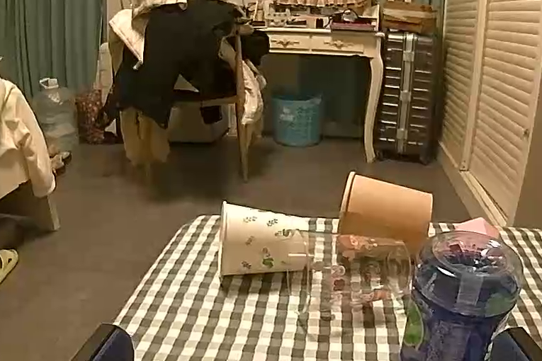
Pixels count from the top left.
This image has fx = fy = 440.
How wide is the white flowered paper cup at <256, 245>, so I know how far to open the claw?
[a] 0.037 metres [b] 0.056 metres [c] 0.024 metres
b
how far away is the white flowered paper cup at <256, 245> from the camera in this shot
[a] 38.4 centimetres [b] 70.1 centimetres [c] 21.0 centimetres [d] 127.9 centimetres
a
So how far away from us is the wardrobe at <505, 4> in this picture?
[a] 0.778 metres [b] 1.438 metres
b
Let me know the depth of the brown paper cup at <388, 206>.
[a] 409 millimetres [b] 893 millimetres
a
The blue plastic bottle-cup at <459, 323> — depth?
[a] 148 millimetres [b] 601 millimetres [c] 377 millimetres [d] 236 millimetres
d
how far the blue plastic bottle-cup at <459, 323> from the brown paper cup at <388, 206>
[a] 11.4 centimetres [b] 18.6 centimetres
b
